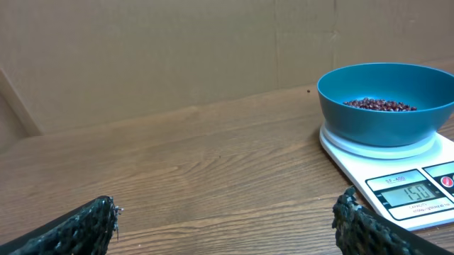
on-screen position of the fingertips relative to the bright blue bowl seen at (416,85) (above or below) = below
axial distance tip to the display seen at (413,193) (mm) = 128
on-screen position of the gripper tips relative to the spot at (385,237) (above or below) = above
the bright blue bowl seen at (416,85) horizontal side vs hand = right
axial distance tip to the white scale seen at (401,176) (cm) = 15.0
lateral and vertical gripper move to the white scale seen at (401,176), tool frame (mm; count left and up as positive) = -208, -100
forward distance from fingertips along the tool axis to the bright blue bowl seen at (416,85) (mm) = 268
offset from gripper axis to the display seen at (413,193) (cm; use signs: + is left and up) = -21.0, -10.7
